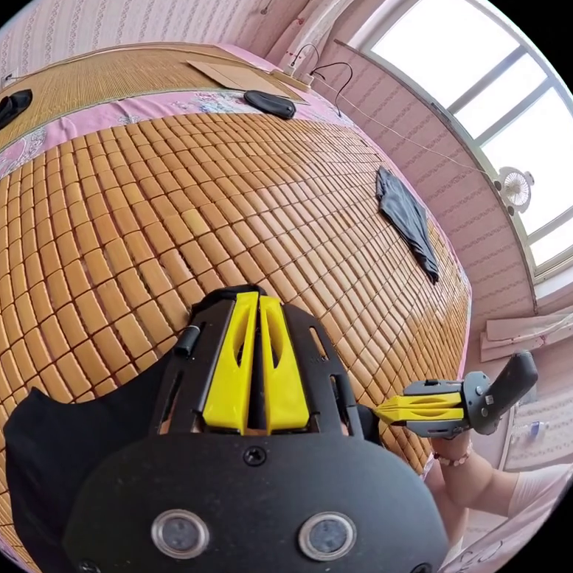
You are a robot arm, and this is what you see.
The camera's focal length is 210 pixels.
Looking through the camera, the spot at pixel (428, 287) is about 0.465 m away.
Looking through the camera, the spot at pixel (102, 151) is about 0.196 m away.
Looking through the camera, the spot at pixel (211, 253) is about 0.230 m away.
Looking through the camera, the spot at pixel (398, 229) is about 0.471 m away.
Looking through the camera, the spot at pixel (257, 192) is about 0.300 m away.
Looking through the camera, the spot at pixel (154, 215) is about 0.209 m away.
